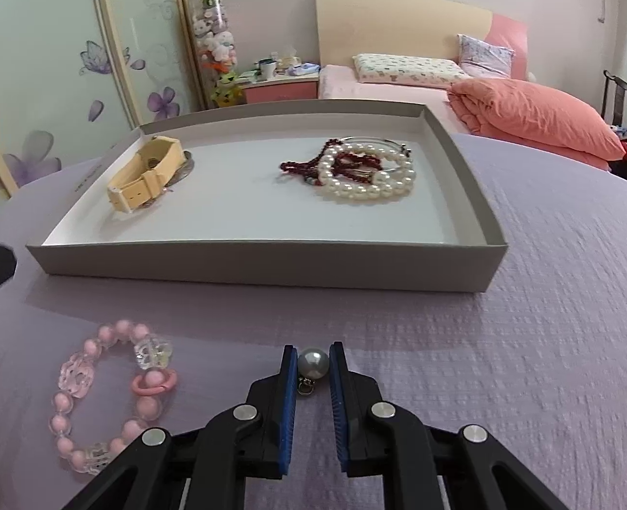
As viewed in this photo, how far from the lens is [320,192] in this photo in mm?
209

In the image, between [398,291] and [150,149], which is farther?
[150,149]

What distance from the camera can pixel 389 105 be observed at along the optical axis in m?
0.26

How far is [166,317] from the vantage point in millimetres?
145

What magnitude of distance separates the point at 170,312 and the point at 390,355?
11.5 cm

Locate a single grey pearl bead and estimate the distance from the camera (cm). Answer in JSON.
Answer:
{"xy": [313, 363], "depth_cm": 11.7}

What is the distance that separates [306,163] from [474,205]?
0.13 metres

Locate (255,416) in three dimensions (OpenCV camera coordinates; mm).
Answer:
(-16, 44, 73)

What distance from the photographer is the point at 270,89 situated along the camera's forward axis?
159.5 centimetres

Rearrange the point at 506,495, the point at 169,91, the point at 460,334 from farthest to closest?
the point at 169,91 → the point at 460,334 → the point at 506,495

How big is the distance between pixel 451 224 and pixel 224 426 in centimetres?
17.1

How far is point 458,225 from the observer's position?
0.571 feet

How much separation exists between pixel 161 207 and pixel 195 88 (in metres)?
2.07

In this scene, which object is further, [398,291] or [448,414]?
[398,291]

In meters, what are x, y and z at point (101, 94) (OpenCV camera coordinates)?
(-0.935, -0.739, 0.940)

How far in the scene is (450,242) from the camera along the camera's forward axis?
16.7 cm

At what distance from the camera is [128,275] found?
0.16 metres

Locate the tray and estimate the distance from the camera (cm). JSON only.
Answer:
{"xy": [266, 267], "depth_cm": 14.1}

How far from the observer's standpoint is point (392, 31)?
147.2cm
